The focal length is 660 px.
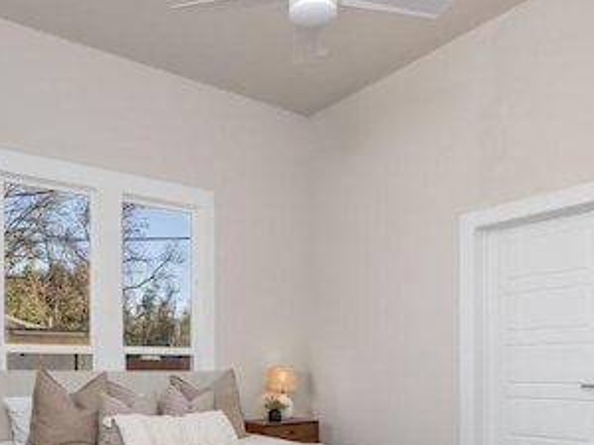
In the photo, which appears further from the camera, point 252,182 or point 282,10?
point 252,182

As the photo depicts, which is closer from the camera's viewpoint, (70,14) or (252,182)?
(70,14)

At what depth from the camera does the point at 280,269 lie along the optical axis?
5616mm

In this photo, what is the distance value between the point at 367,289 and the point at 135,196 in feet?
6.33

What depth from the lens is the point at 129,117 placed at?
194 inches

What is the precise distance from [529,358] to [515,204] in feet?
3.23

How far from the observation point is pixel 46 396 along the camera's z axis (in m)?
3.61

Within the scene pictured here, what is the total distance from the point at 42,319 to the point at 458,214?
292cm

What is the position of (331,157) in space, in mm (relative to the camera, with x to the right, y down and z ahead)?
(280, -529, 5787)

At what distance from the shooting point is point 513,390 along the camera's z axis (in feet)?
14.2

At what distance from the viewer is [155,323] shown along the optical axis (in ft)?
15.9

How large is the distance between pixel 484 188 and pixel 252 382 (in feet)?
7.57

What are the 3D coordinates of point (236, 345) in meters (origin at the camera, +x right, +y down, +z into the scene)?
(-0.49, 1.00, 5.19)

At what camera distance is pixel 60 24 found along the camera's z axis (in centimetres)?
447

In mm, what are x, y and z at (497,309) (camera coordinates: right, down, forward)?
(1336, 601, 4490)

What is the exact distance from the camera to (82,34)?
4599 mm

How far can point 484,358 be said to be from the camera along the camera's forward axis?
4.44m

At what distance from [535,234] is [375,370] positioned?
1555 millimetres

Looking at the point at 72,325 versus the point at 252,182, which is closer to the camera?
the point at 72,325

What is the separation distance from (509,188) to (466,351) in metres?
1.08

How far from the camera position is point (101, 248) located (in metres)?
4.62
